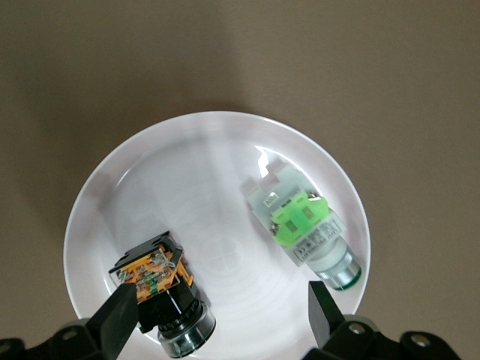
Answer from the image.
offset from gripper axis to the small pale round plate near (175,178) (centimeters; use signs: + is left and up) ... 3.0, 5.9
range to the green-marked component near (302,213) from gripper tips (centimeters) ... 6.1
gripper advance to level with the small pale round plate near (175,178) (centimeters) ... 2.3
